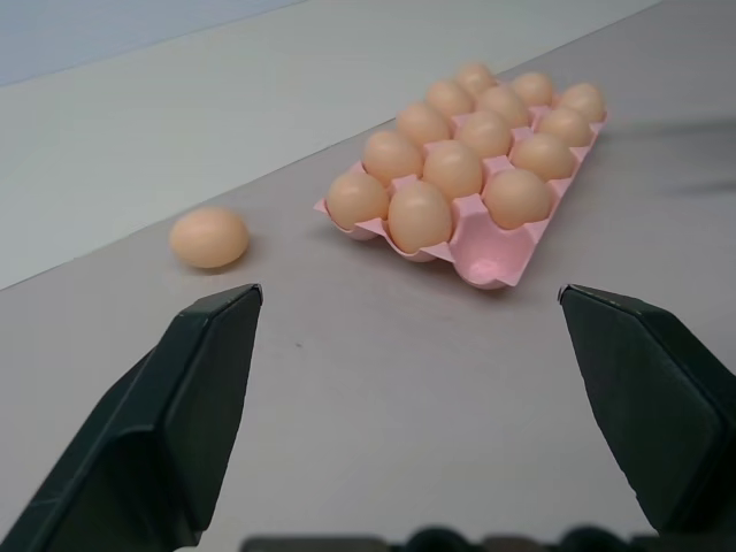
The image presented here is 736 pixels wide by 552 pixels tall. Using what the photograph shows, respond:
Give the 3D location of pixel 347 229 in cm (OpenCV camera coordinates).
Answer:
(-1.3, -3.1, 28.7)

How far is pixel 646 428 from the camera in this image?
0.239 feet

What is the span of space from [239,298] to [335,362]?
0.157m

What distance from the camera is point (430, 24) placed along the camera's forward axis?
61.1 cm

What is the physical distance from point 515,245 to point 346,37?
462mm

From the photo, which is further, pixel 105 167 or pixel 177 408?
pixel 105 167

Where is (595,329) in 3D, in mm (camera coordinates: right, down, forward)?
(46, 10, 91)

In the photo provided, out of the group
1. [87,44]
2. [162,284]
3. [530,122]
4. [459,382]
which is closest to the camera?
[459,382]

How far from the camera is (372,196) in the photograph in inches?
11.00

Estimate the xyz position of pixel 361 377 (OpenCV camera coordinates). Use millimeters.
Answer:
(-3, 51, 234)

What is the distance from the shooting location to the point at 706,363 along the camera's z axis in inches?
2.61

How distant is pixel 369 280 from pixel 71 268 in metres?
0.206

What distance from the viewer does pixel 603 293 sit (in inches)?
3.65

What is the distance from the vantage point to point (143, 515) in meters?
0.063

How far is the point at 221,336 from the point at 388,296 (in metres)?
0.199

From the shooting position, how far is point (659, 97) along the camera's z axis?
0.426 meters

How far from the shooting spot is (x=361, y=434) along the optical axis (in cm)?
21.3

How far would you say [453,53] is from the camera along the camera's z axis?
53.9 cm

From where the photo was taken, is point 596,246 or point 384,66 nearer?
point 596,246

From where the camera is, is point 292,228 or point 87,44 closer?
point 292,228

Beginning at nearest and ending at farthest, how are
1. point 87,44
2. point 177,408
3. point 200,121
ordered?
point 177,408 → point 200,121 → point 87,44

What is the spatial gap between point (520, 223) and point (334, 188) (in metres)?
0.114

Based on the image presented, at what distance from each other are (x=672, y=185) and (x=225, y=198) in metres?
0.337
